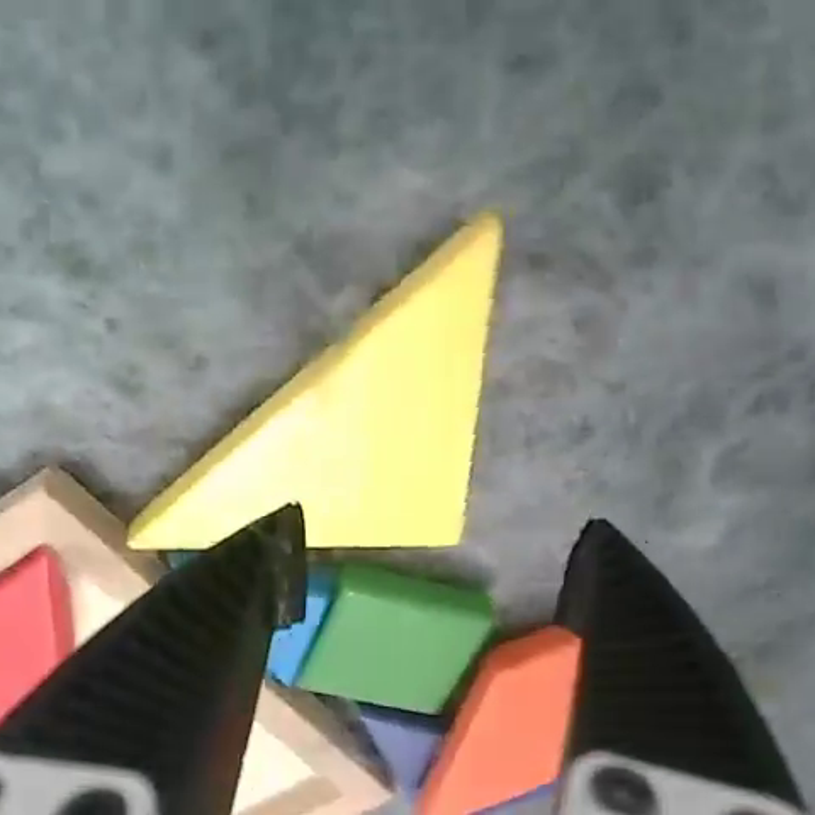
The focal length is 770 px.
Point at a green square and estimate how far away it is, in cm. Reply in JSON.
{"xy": [401, 637], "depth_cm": 16.4}
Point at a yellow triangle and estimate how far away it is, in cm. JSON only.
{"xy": [364, 440], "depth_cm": 14.1}
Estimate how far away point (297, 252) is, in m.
0.13
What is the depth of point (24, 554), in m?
0.15
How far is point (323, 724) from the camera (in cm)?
18.2
